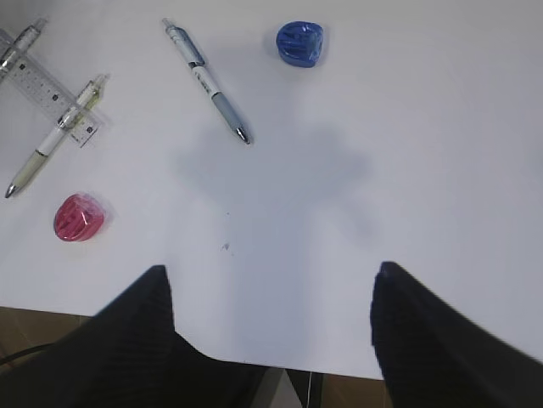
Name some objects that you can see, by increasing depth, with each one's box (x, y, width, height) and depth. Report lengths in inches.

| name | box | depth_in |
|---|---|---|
| pen | [162, 19, 89, 125] | 15.4 |
| pen | [5, 75, 101, 123] | 15.9 |
| clear plastic ruler | [0, 29, 103, 118] | 16.4 |
| pen | [0, 19, 46, 63] | 16.7 |

